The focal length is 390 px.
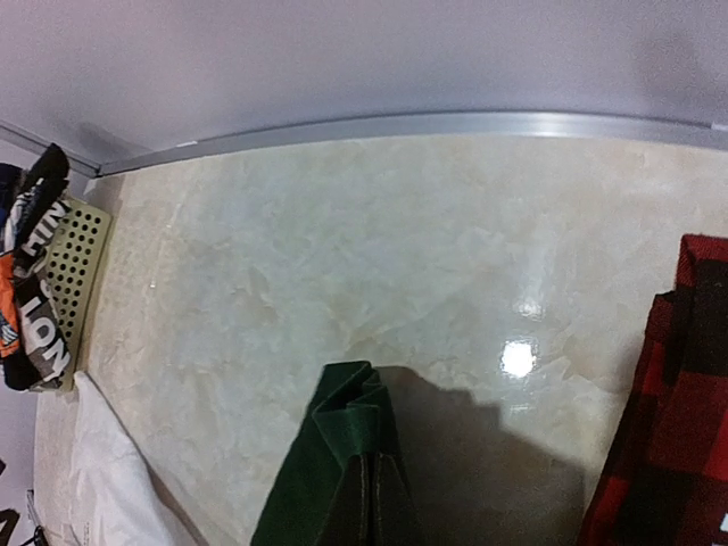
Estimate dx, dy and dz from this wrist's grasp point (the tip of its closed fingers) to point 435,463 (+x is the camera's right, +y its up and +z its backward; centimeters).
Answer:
(3.3, -4.3, -8.3)

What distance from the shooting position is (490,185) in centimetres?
19.9

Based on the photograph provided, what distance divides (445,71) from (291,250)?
15.2cm

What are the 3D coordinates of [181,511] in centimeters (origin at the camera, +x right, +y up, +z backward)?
(-15.6, -20.3, -26.0)

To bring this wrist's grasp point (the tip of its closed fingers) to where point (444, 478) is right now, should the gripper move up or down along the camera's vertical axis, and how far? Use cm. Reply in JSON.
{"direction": "down", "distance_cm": 5.0}

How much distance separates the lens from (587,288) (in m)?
0.16

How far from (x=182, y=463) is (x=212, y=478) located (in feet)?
0.14

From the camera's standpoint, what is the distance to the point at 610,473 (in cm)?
12.3

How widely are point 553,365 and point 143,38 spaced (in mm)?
323

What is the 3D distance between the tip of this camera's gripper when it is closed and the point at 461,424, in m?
0.10

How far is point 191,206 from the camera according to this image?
1.143 feet

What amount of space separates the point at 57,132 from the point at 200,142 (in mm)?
341

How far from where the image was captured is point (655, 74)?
0.431 feet

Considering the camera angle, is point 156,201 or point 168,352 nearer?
point 168,352

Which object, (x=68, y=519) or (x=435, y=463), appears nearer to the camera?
(x=435, y=463)

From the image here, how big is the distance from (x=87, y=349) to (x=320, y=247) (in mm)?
406

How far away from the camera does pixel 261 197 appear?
0.29m

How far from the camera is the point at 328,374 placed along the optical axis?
215mm

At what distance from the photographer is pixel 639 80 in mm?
140

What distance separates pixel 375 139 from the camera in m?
0.25

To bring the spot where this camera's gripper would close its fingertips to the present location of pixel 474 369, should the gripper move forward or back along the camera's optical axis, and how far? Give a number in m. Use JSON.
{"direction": "forward", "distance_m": 0.086}

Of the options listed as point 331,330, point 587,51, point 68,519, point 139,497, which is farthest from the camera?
point 68,519

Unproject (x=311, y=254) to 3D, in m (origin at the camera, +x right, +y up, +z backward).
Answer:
(-0.036, 0.011, -0.251)

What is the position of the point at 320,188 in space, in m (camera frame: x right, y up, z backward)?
(-0.032, 0.057, -0.263)

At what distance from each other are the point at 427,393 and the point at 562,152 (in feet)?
0.47

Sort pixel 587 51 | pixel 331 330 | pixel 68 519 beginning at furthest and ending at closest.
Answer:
pixel 68 519 → pixel 331 330 → pixel 587 51

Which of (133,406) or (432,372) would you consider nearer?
(432,372)
